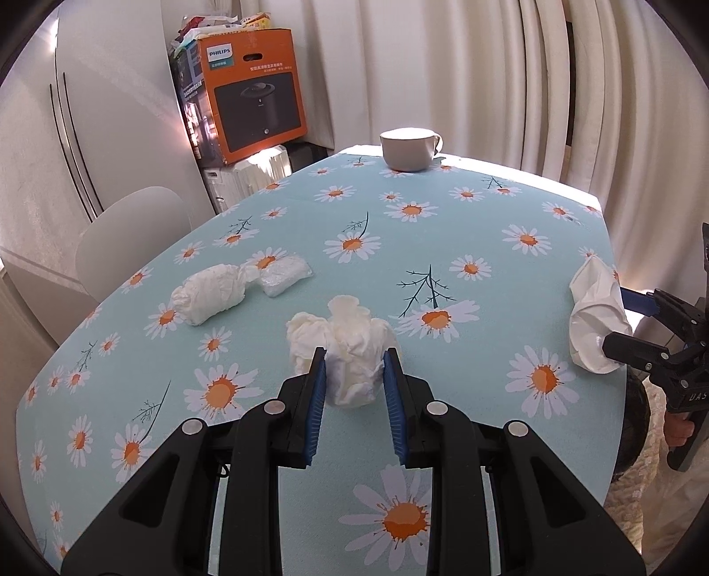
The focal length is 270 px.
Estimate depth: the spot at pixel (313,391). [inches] 3 inches.
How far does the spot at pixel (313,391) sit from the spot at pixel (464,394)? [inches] 5 inches.
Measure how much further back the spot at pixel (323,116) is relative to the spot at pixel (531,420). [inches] 36 inches.
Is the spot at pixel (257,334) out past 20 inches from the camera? No.
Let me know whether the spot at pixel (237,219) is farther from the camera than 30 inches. No.
